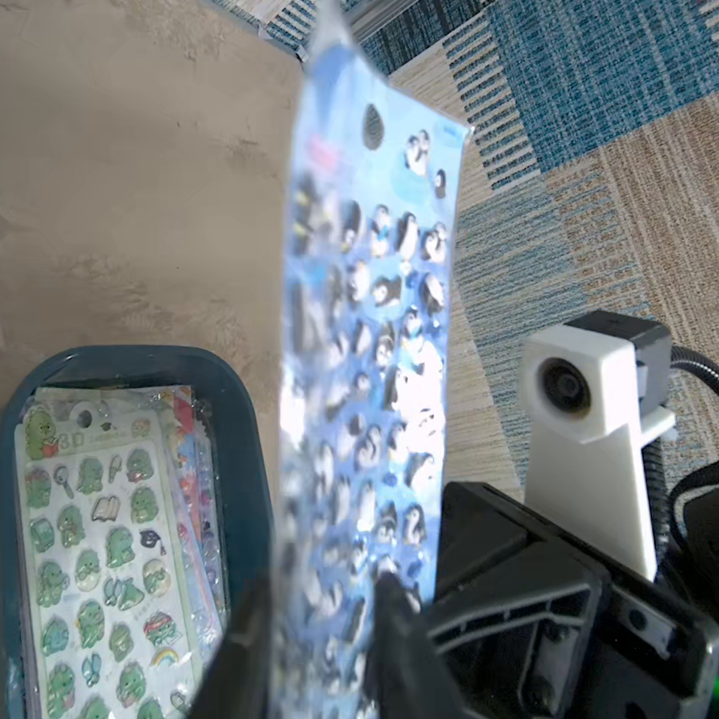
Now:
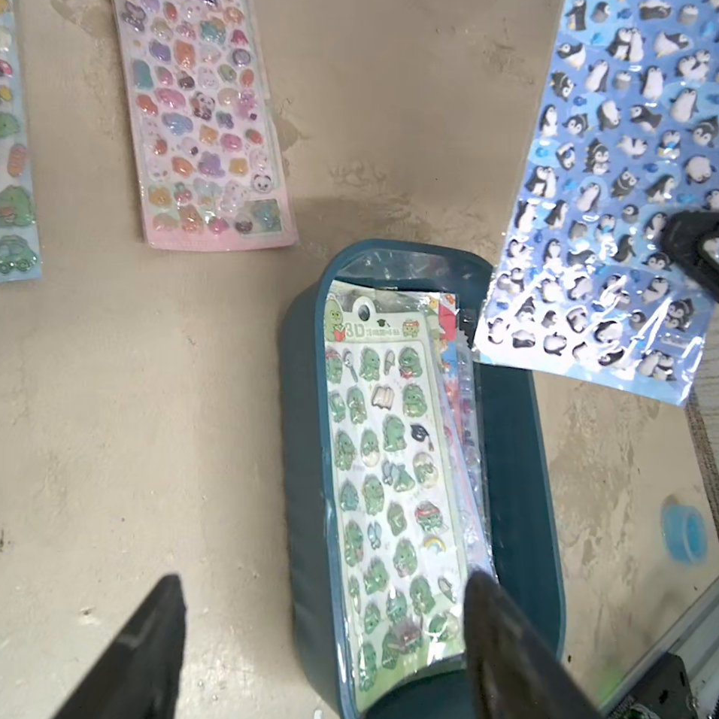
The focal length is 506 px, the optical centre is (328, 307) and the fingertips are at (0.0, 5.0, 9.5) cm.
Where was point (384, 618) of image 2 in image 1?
out of view
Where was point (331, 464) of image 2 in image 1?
[28, 606]
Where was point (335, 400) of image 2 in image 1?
[39, 528]
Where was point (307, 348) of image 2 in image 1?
out of view
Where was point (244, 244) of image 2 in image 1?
out of view
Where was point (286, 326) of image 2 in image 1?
out of view
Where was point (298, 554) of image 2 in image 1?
out of view
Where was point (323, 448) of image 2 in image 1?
[15, 591]
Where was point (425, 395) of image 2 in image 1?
[156, 497]
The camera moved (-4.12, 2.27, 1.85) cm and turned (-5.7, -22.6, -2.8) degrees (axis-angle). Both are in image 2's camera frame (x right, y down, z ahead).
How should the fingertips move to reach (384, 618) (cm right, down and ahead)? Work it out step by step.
Match in image 1: out of view, so can't triangulate
Depth by eye ≈ 26.5 cm
Right of the camera ≈ 3.0 cm
Down from the camera ≈ 15.3 cm
Offset = (right, down, depth) - fingertips = (3.0, 15.3, 26.5) - (0.0, 5.0, 9.5) = (3.0, 10.3, 17.0) cm
Would the fingertips close on that exact spot? no
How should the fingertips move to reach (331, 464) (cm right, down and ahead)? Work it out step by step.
Match in image 1: (28, 606)
Lens distortion: small
With the camera's turn undone = (28, 606) rotated by (5.7, 22.6, 2.8) degrees = (254, 500)
Shift in x = 254 - 331 = -77 px
Pixels from centre = 254 - 328 = -74 px
Depth = (focal length · move right - pixels from centre · move ahead) / shift = (506 · (-4.12) - (-74) · 1.85) / (-77) = (-2084.72 - (-136.9)) / (-77) = -1947.82 / (-77) = 25.3 cm
Right of the camera ≈ 0.2 cm
Down from the camera ≈ 7.3 cm
Offset = (right, down, depth) - fingertips = (0.2, 7.3, 25.3) - (0.0, 5.0, 9.5) = (0.2, 2.3, 15.8) cm
Would the fingertips close on that exact spot? no
